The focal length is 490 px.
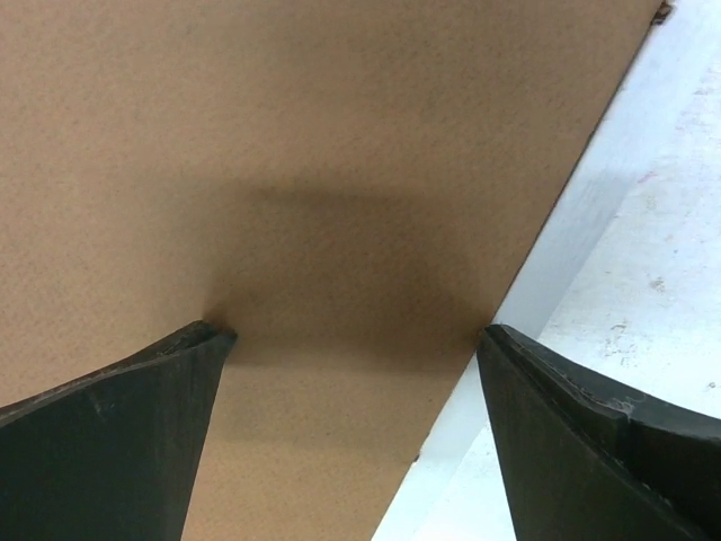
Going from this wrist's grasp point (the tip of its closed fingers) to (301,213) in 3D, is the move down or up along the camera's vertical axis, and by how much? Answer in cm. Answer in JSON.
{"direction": "up", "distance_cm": 3.4}

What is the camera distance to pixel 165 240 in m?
0.137

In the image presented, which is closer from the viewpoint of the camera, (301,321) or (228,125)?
(228,125)

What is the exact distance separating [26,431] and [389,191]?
95mm

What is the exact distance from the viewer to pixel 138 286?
14.3 cm

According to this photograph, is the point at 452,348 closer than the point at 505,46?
No

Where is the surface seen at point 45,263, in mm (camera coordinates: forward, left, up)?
(140, 91, 2)

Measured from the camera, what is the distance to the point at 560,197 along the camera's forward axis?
134 millimetres

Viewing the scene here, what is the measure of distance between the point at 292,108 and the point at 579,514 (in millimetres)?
106

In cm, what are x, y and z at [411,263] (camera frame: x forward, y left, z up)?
(14.2, -1.5, 0.2)

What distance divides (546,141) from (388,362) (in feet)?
0.264

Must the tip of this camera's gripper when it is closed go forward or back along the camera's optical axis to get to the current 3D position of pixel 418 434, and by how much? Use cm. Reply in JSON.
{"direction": "forward", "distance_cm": 2.4}

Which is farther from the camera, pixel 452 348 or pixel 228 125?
pixel 452 348

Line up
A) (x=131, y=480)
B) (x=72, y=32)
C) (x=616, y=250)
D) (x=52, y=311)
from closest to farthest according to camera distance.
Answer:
1. (x=131, y=480)
2. (x=72, y=32)
3. (x=52, y=311)
4. (x=616, y=250)

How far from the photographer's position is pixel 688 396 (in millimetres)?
199

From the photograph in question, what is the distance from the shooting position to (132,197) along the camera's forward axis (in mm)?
131

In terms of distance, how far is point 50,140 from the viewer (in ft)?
0.405

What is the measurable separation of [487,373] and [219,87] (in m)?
0.105

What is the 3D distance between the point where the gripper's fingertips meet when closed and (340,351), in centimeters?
0.9

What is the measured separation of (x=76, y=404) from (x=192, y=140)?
0.073m

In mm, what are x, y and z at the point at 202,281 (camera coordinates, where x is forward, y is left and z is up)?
(142, 46, -3)

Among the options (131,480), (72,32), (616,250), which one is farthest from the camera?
(616,250)

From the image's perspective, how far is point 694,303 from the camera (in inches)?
7.03

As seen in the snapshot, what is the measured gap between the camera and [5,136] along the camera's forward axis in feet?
0.404

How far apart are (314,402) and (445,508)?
0.100 metres

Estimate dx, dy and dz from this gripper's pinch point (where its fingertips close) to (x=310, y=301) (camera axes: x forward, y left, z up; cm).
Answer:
(-0.3, 1.0, 0.9)

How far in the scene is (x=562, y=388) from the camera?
91 millimetres
